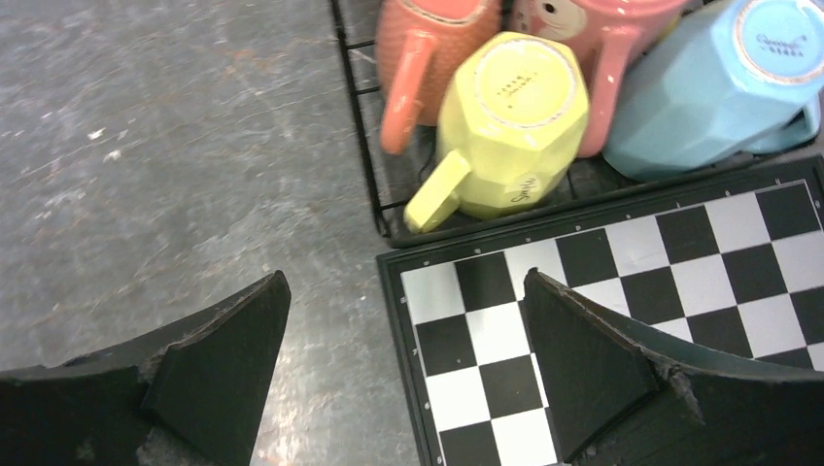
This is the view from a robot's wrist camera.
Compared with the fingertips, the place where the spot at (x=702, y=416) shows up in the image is lower.
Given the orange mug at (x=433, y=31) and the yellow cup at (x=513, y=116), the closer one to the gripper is the yellow cup.
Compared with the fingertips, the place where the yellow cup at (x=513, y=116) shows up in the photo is higher.
